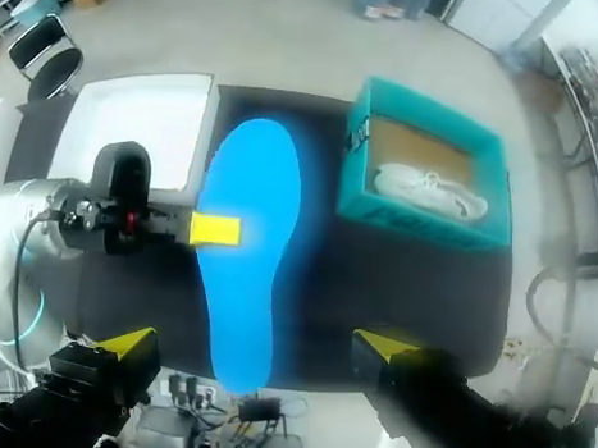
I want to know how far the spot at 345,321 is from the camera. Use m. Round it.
It's 0.56 meters away.

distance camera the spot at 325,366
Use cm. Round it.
The depth is 54 centimeters.

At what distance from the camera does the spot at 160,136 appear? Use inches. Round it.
Close to 22 inches.

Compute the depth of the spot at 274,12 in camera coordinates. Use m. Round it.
Close to 1.66 meters.

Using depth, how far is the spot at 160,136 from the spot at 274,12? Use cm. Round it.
~185 centimeters

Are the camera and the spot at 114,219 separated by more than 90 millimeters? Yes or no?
yes

